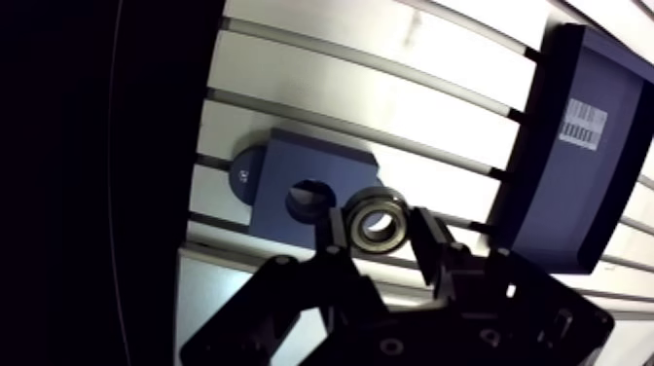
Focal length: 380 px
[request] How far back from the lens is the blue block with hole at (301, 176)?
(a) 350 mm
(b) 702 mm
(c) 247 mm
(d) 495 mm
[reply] (c) 247 mm
